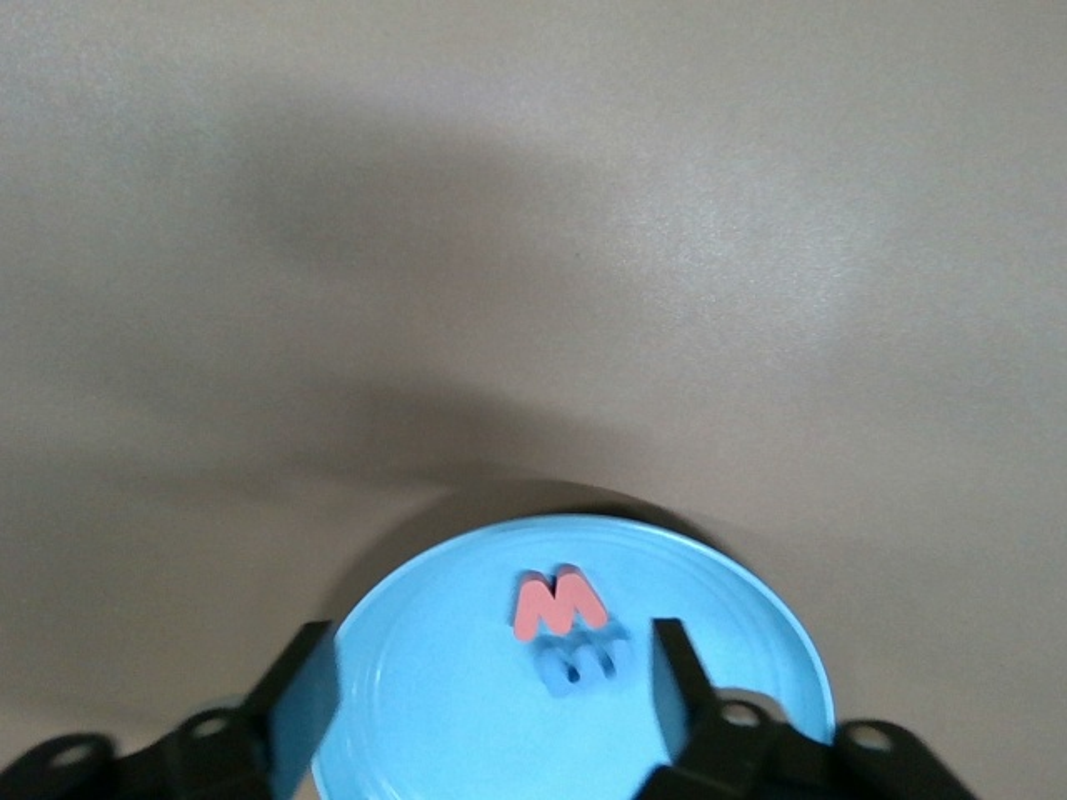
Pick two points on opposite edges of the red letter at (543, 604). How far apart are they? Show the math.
Physical span ≈ 3.1 cm
Edges: (515, 610), (595, 594)
Span in the image = √((595 - 515)² + (610 - 594)²) = 82 px
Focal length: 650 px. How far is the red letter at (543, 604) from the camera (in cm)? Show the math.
Distance from the camera = focal length × physical span / span in the image = 650 × 3.1 / 82 = 24.6 cm
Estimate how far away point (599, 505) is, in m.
0.242
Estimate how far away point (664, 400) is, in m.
0.231
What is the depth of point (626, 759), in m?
0.268
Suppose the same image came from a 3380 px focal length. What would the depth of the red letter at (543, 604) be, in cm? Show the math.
Distance from the camera = focal length × physical span / span in the image = 3380 × 3.1 / 82 = 127.8 cm
